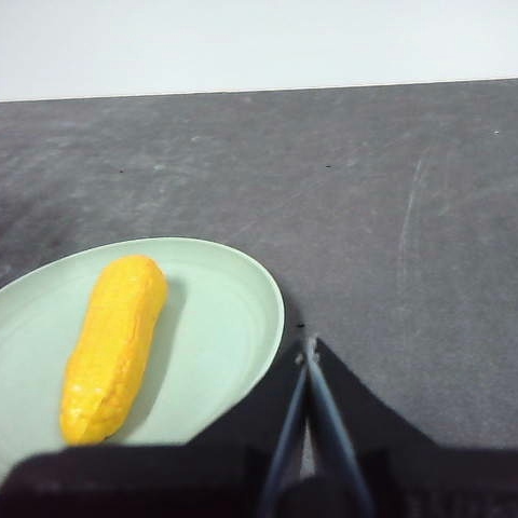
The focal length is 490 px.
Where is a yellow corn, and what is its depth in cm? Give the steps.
Pixel: (107, 364)
Edges: (78, 340), (145, 363)
Span in pixels = √((145 - 78)² + (363 - 340)²) = 71 px
Actual span ≈ 3.7 cm
Depth = focal length × actual span / span in pixels = 490 × 3.7 / 71 = 25.5 cm
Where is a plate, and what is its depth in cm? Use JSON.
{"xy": [219, 328], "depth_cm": 30.9}
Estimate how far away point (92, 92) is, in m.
0.79
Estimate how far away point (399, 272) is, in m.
0.35
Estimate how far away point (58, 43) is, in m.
0.75
